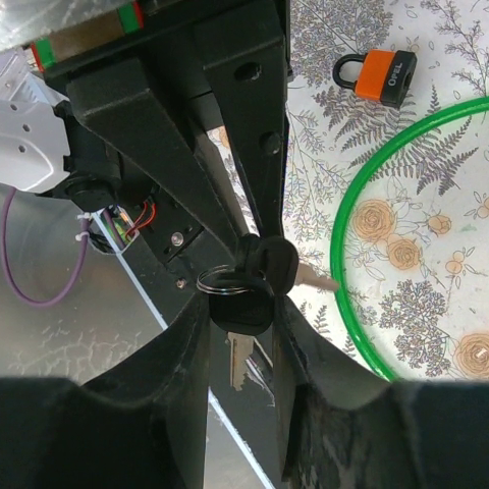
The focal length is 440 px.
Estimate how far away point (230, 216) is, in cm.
16.9
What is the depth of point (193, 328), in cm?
10.7
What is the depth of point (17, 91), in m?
0.621
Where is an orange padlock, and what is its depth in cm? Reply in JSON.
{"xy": [380, 86], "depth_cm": 38.6}
